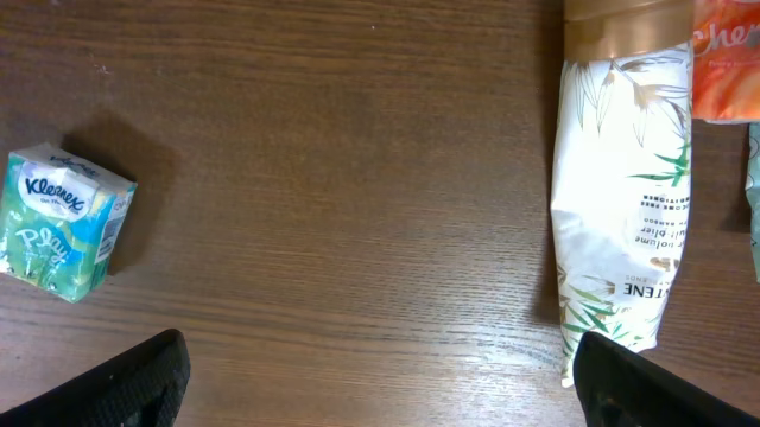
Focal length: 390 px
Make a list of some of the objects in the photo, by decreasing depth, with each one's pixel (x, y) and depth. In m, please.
- light green package: [753, 180]; 0.214 m
- light green package: [62, 215]; 0.200 m
- orange plastic packet: [727, 32]; 0.187 m

